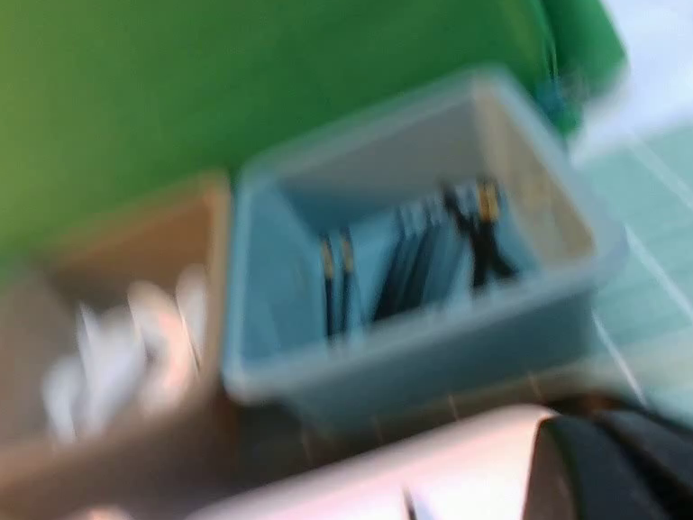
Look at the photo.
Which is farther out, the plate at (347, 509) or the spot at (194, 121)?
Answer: Farther: the spot at (194, 121)
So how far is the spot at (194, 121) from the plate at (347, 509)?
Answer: Approximately 13.3 inches.
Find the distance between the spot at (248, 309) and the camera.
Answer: 19.8 inches from the camera.
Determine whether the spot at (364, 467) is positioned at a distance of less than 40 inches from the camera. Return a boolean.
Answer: True
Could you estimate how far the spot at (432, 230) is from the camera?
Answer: About 25.7 inches.
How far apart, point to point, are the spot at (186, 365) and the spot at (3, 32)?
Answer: Close to 11.2 inches.
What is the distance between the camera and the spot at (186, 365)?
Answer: The camera is 23.1 inches from the spot at (186, 365).
